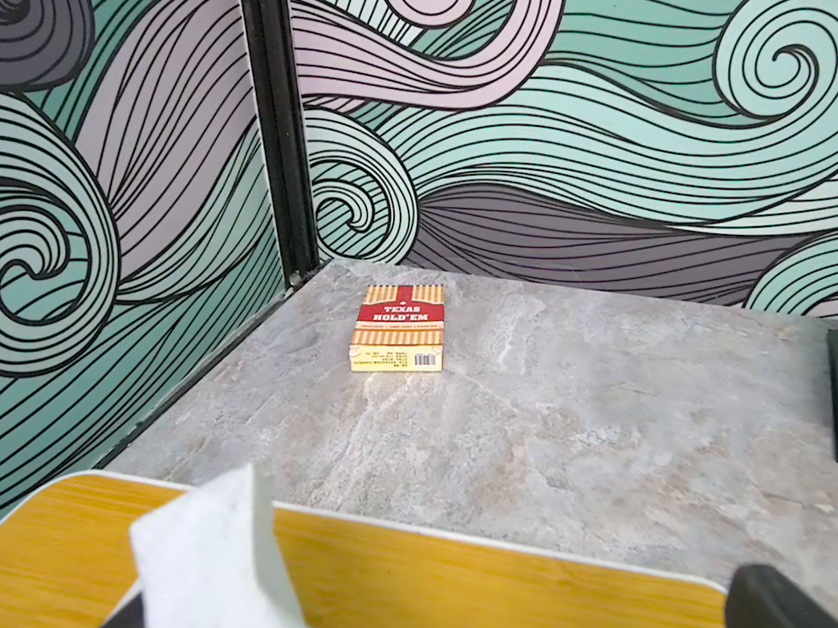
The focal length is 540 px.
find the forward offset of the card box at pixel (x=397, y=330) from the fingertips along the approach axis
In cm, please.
roughly 27.8 cm
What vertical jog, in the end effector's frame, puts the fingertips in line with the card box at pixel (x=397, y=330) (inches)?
down by 4.6 in
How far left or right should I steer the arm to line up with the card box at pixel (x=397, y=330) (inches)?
left by 2.0 in
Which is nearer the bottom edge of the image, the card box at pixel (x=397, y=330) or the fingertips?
the fingertips
